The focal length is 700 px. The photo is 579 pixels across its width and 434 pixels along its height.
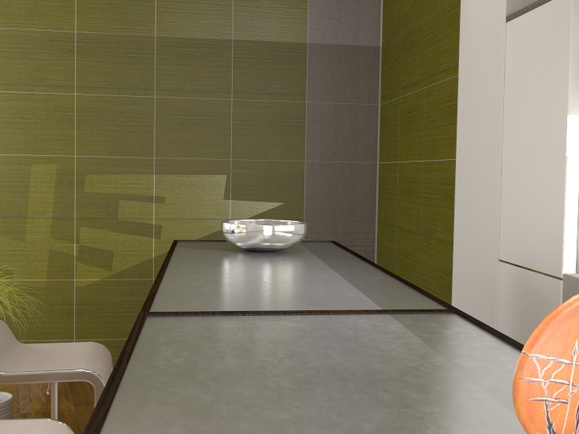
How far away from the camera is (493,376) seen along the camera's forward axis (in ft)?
3.30

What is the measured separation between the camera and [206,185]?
15.9 ft

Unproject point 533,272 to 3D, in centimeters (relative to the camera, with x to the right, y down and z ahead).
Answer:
(92, 21, 262)

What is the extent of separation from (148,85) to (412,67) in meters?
1.80

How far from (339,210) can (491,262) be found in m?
2.05

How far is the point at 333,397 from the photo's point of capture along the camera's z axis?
0.90m

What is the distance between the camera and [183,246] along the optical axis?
105 inches

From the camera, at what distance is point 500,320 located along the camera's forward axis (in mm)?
2914

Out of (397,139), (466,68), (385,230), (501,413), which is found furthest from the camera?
(385,230)

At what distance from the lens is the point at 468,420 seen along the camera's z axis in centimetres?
82

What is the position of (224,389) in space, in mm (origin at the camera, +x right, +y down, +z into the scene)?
(-86, 228, 930)

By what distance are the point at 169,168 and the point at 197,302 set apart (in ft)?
11.1

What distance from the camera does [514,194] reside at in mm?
2787

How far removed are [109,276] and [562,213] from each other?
3284 millimetres

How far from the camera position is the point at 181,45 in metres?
4.78

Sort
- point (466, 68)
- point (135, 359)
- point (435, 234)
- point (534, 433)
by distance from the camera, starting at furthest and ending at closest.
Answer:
point (435, 234) > point (466, 68) > point (135, 359) > point (534, 433)

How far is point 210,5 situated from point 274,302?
3.66m

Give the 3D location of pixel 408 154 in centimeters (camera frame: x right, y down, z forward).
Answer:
(73, -38, 426)

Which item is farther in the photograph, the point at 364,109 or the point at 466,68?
the point at 364,109

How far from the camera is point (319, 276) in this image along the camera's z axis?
6.41 ft

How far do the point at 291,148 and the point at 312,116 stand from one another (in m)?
0.27

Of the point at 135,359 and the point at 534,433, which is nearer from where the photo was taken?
the point at 534,433

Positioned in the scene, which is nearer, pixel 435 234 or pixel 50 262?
pixel 435 234
